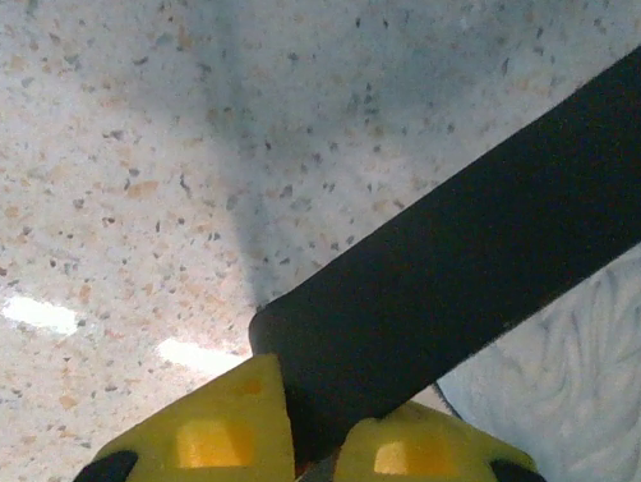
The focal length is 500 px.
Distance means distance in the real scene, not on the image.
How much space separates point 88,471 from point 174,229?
76mm

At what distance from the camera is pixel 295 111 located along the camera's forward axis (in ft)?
0.406

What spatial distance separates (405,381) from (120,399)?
3.97 inches

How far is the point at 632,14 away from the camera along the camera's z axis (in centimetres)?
13.4

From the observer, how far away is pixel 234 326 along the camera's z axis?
14.6 centimetres

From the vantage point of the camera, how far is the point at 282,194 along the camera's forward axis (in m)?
0.132

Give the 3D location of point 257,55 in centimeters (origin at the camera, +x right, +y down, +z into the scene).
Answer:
(-1.5, -4.4, 11.6)

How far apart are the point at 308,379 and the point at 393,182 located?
66 millimetres

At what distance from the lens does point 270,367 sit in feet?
0.301

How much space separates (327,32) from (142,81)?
4.5 centimetres

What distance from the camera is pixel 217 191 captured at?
0.420 feet

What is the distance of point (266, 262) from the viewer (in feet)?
0.458

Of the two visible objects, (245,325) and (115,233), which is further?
(245,325)

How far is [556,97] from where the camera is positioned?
5.48 inches

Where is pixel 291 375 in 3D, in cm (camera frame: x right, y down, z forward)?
(-0.6, 2.6, 9.7)

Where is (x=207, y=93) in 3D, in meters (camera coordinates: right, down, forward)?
(-0.027, -0.035, 0.117)

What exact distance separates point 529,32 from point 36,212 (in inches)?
5.28

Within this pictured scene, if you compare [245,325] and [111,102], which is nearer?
[111,102]

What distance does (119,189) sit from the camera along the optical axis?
0.122 meters

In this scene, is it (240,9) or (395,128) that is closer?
(240,9)

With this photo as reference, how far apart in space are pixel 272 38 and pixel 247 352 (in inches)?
3.51
